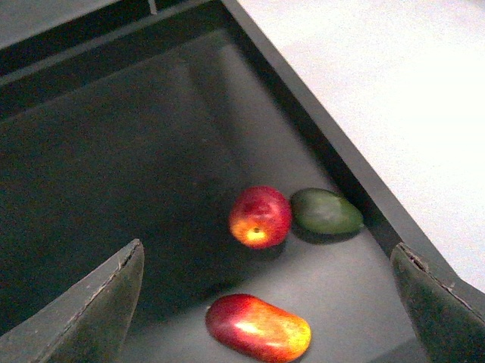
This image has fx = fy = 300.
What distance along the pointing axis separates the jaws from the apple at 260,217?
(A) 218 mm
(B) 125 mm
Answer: (A)
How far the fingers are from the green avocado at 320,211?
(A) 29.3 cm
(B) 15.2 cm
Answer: (A)
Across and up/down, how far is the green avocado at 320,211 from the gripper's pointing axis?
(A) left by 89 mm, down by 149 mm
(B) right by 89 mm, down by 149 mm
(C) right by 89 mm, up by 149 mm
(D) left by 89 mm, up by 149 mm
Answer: (B)
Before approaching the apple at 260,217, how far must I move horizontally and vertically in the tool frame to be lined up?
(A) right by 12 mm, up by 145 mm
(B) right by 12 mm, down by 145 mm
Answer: (B)
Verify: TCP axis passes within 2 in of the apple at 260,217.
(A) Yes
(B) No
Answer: (B)
